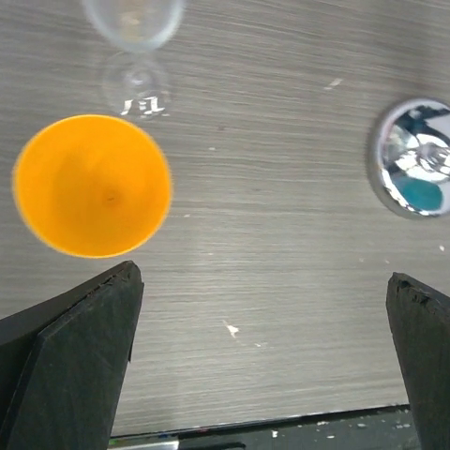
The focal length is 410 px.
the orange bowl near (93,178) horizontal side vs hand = Left.
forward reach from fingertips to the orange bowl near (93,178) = 141mm.
